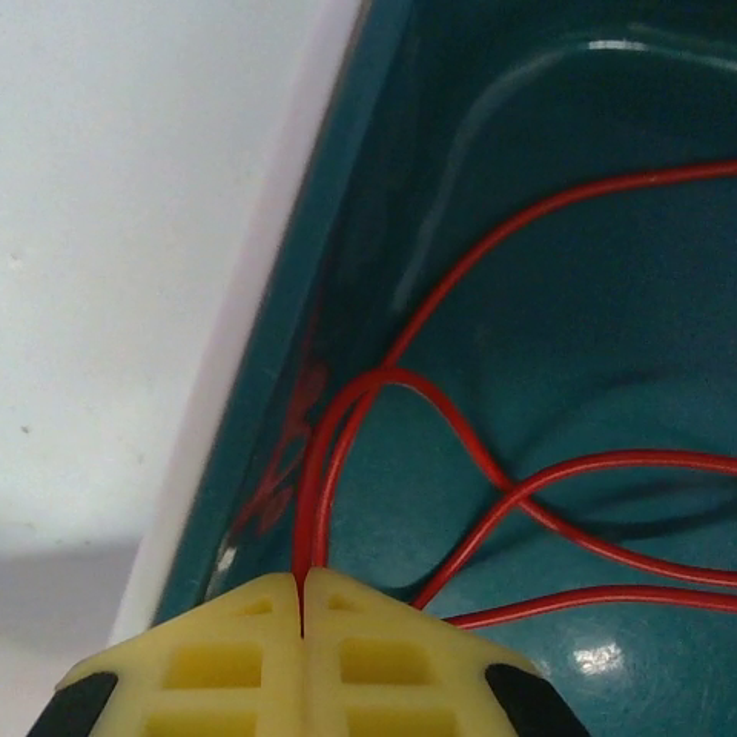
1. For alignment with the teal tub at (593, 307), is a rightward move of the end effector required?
yes
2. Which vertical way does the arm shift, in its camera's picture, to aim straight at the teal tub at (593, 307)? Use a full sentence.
In this camera frame, the fingers aim at the teal tub at (593, 307) once they move up.
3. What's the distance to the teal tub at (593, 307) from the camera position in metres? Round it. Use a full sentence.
The image puts the teal tub at (593, 307) at a depth of 0.13 m.
